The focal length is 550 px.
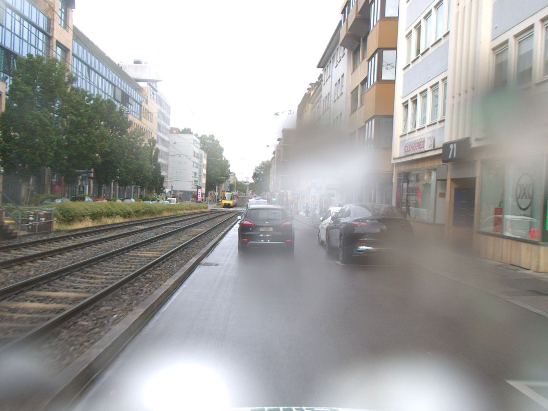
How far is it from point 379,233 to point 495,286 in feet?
12.7

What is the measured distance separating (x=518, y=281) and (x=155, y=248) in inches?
455

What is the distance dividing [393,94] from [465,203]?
32.2ft

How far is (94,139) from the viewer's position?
156 feet

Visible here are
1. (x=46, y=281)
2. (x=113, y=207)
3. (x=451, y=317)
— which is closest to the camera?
(x=451, y=317)

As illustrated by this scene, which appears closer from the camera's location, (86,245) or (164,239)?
(86,245)

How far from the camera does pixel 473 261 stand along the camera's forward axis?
1482 centimetres

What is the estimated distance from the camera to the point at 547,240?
12713 mm

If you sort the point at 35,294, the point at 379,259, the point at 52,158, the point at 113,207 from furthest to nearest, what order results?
the point at 52,158
the point at 113,207
the point at 379,259
the point at 35,294

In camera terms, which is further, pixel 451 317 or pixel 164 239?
pixel 164 239

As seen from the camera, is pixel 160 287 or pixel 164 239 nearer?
pixel 160 287

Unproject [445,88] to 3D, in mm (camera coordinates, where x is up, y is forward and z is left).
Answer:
(4068, 20315, -6275)

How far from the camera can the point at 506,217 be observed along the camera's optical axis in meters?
14.7

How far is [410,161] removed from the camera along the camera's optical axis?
945 inches

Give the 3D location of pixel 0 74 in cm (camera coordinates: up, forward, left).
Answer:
(963, 4218, 2104)

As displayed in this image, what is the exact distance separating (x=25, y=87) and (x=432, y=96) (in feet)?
96.3

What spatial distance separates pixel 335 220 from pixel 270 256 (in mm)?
2416

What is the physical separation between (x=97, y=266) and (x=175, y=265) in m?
1.92

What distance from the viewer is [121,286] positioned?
10.0 metres

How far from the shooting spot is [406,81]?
2555cm

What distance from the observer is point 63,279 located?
10.7 metres

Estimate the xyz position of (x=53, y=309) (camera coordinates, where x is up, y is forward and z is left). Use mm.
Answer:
(-1414, 7856, 3152)

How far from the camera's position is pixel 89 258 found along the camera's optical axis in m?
13.0
